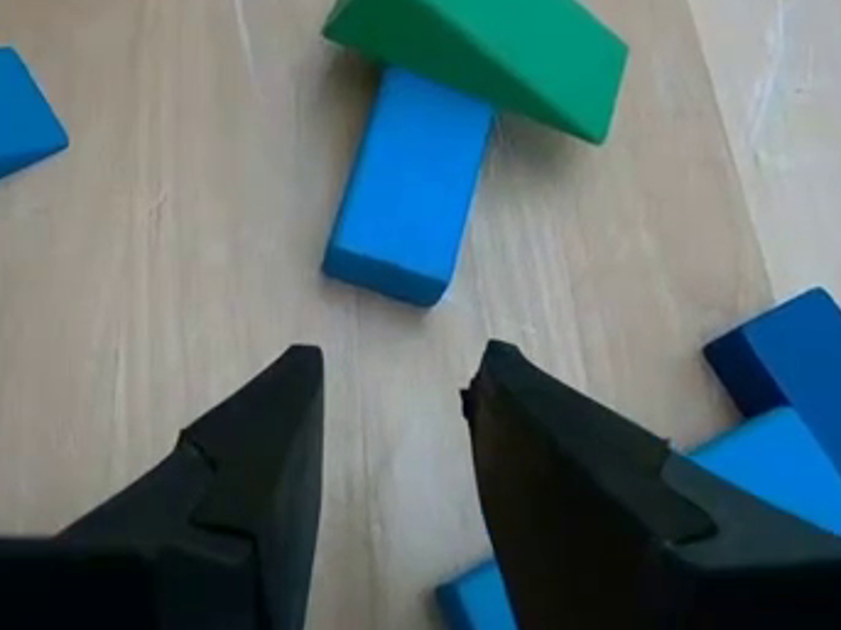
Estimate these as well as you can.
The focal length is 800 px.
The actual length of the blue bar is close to 5cm.
